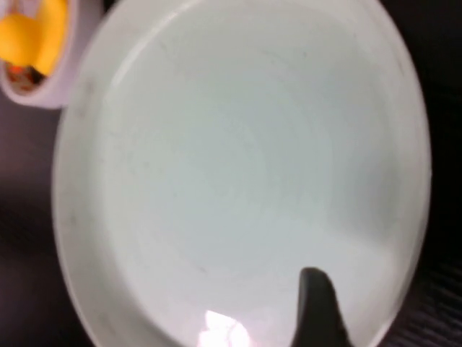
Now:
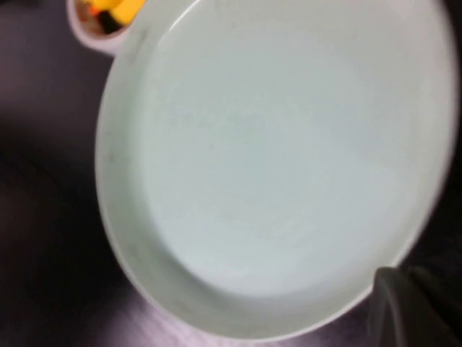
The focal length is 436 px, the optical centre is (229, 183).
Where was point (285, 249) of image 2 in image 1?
[232, 264]
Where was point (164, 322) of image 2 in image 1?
out of view
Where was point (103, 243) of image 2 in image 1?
[61, 289]
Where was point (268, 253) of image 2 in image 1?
[217, 272]
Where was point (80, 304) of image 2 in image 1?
out of view
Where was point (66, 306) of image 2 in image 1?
out of view
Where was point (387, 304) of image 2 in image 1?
on the gripper
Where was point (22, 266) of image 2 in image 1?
out of view
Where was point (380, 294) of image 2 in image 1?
on the gripper
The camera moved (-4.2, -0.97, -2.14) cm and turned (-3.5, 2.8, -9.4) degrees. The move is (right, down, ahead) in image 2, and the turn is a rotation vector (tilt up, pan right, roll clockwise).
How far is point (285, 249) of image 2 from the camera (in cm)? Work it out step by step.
Same point in image 1: (232, 264)
Lens distortion: small
Corrected for the turn = (232, 264) rotated by (3.5, -2.8, 9.4) degrees = (200, 235)
Parallax in x = 200 - 285 = -85 px
Pixels from centre = 200 - 229 = -29 px
Depth = (focal length * move right - pixels from centre * move ahead) / parallax = (436 * (-4.2) - (-29) * (-2.14)) / (-85) = (-1831.2 - 62.06) / (-85) = -1893.26 / (-85) = 22.3 cm
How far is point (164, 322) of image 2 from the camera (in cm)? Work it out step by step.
Same point in image 1: out of view, so can't triangulate
Depth ≈ 26.3 cm
